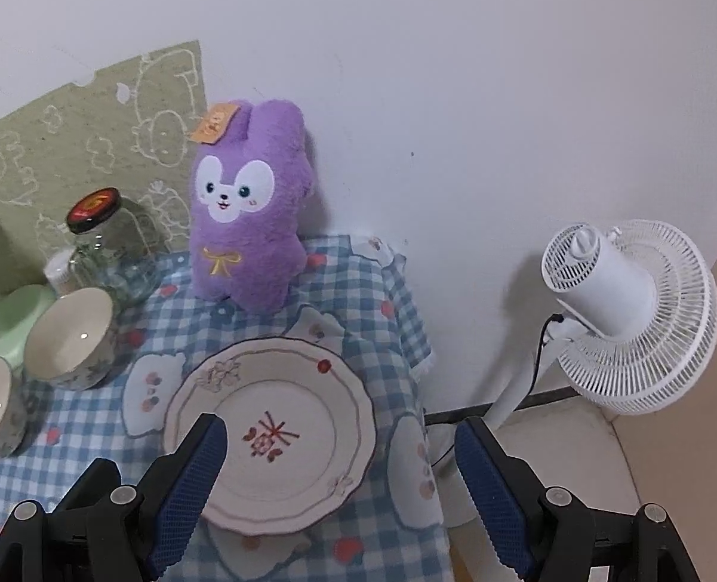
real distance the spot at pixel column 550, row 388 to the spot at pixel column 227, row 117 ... 110.0 cm
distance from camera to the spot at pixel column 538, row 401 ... 104.7 cm
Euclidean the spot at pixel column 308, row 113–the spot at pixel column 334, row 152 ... 5.8 cm
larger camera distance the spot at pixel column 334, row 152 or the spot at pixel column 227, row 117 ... the spot at pixel column 334, row 152
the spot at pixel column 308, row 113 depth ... 36.9 cm
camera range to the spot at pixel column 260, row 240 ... 34.2 cm
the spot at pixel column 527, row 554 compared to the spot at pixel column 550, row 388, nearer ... the spot at pixel column 527, row 554
